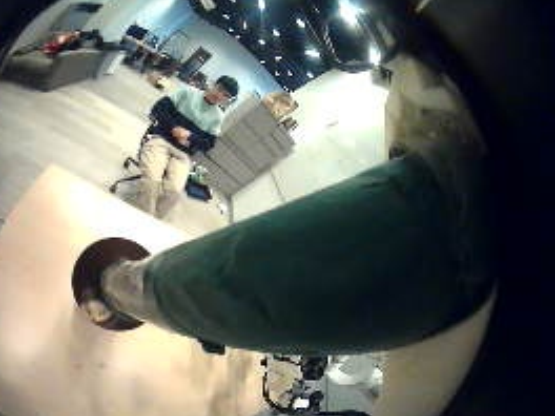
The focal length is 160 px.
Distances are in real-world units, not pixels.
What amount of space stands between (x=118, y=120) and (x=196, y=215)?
1.689 metres

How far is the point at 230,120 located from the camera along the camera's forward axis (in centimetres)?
199.5

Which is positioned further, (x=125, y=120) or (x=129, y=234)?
(x=125, y=120)

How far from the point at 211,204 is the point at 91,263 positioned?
2227mm

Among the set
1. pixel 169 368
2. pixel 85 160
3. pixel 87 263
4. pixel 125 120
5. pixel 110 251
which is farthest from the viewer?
pixel 125 120

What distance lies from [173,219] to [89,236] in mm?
1267

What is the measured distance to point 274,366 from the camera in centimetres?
26.2

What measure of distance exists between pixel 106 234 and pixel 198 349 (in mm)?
458

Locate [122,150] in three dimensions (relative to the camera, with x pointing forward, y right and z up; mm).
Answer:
(1108, -1529, 737)

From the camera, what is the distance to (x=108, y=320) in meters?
0.056

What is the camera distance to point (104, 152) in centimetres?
86.8

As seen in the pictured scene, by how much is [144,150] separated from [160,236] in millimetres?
778

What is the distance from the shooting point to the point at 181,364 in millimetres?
240

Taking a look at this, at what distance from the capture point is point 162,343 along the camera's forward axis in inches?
9.19

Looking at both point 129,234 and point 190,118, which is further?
point 190,118

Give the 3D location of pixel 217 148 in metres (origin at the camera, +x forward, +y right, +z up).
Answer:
(1.996, -0.742, 0.838)

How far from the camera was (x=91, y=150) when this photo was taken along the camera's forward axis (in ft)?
2.421

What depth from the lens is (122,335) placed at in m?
0.156

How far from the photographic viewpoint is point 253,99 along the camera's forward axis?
193.0cm

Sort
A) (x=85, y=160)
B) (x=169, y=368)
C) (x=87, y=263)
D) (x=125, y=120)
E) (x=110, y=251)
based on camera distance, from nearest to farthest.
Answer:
(x=87, y=263) → (x=110, y=251) → (x=169, y=368) → (x=85, y=160) → (x=125, y=120)

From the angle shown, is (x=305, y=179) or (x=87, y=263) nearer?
(x=87, y=263)

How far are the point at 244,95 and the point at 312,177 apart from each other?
6.803 ft

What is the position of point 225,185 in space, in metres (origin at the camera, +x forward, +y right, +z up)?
(2.504, -0.810, 0.381)
